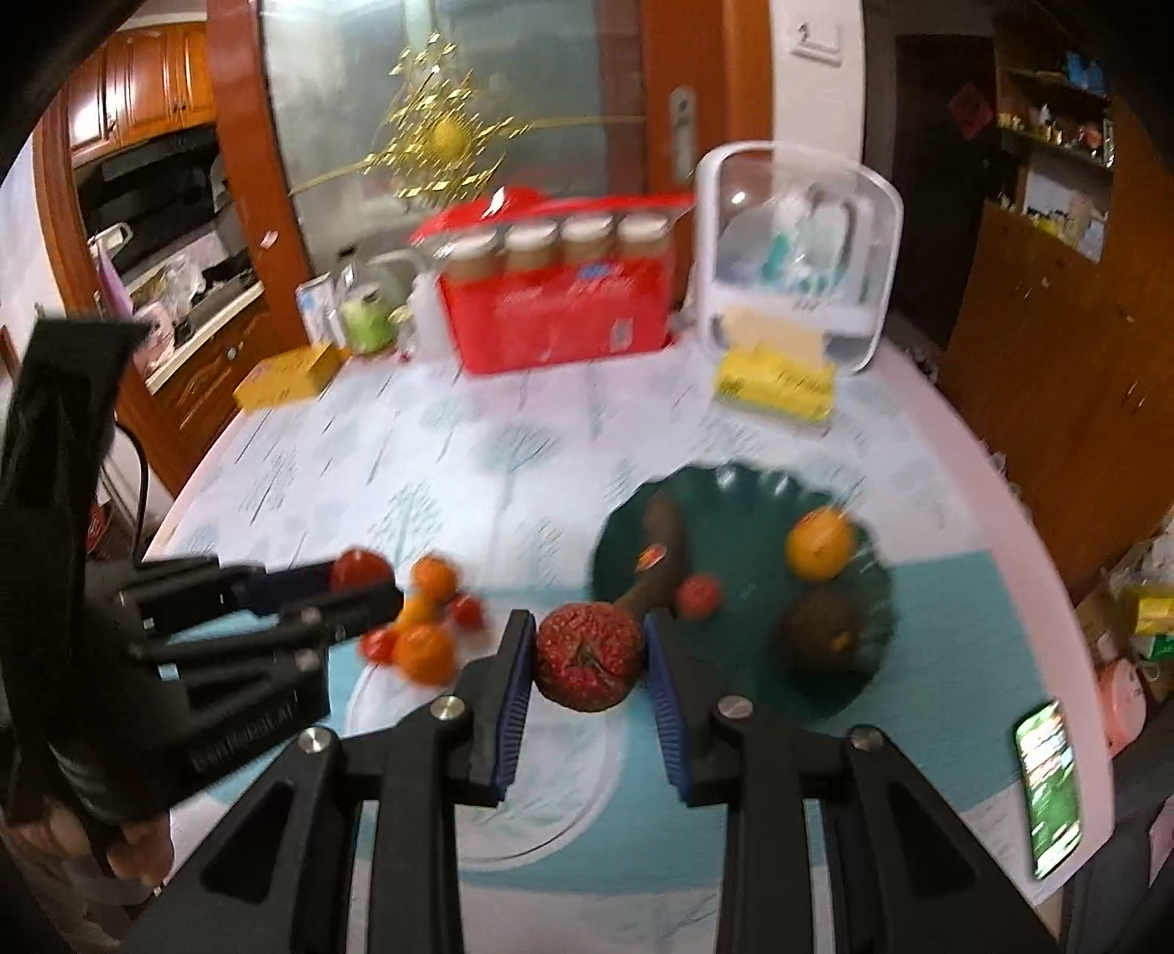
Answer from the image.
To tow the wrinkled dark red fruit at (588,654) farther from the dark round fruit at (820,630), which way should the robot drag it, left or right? left
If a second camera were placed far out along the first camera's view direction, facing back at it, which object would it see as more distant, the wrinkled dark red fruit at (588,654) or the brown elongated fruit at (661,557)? the wrinkled dark red fruit
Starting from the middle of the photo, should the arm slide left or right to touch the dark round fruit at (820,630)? right
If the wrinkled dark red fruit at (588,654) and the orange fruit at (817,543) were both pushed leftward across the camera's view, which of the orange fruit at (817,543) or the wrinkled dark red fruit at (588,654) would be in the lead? the wrinkled dark red fruit
